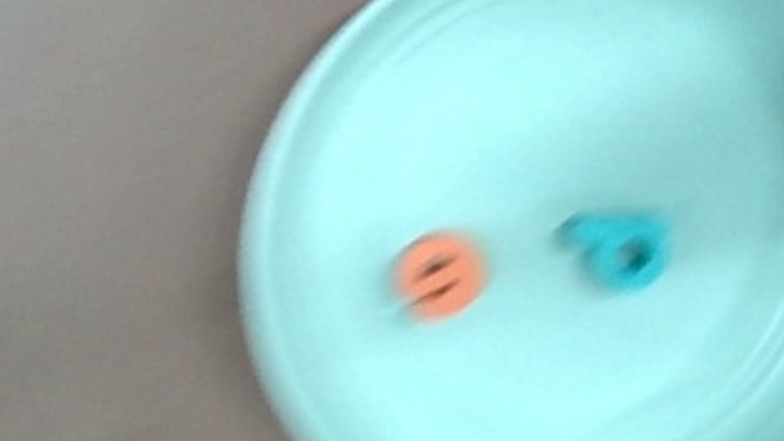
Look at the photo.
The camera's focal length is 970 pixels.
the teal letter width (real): 2.9 centimetres
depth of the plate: 29.9 centimetres
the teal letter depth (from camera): 31.0 centimetres
